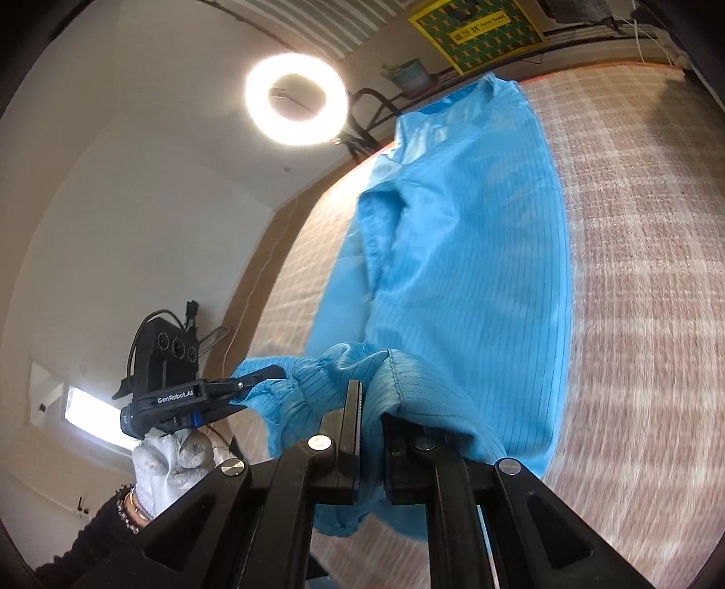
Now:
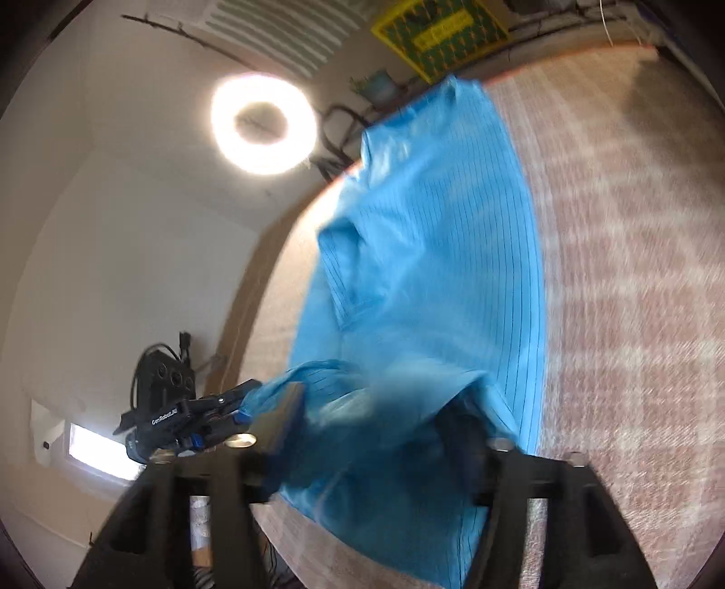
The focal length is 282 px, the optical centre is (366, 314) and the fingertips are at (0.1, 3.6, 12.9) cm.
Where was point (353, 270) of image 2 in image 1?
[390, 236]
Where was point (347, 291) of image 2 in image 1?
[383, 255]
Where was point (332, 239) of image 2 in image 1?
[371, 205]
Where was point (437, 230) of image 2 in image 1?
[473, 206]
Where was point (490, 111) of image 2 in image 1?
[527, 108]
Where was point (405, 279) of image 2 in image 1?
[440, 247]
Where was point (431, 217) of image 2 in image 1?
[468, 194]
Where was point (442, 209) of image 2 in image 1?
[480, 188]
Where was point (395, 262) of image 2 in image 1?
[432, 231]
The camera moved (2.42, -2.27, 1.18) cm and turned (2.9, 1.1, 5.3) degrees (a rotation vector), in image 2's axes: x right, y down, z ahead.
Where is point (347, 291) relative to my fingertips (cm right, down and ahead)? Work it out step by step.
Same point in image 1: (383, 255)
Lens distortion: small
Corrected for the turn = (383, 255) rotated by (-2.9, -1.1, -5.3) degrees = (373, 269)
Parallax in x = 373 - 347 = 26 px
Pixels from centre = 373 - 366 = 7 px
Depth = (focal length × move right - pixels from centre × move ahead) / parallax = (282 × 2.42 - 7 × 1.18) / 26 = (682.44 - 8.26) / 26 = 674.18 / 26 = 25.9 cm
Right of the camera = (x - centre x) × depth / focal length = (347 - 366) × 25.9 / 282 = -1.7 cm
Down from the camera = (y - centre y) × depth / focal length = (291 - 314) × 25.9 / 282 = -2.1 cm
From the fingertips = (right, down, depth) - fingertips = (-1.7, -2.1, 25.9) - (0.1, 3.6, 12.9) = (-1.8, -5.7, 13.0) cm
Between the fingers? no
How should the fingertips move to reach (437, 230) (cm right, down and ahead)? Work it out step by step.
Same point in image 1: (473, 206)
Lens distortion: too large to triangulate
Depth by eye ≈ 21.5 cm
Right of the camera ≈ 5.7 cm
Down from the camera ≈ -6.8 cm
From the fingertips = (right, down, depth) - fingertips = (5.7, -6.8, 21.5) - (0.1, 3.6, 12.9) = (5.6, -10.4, 8.6) cm
Between the fingers? no
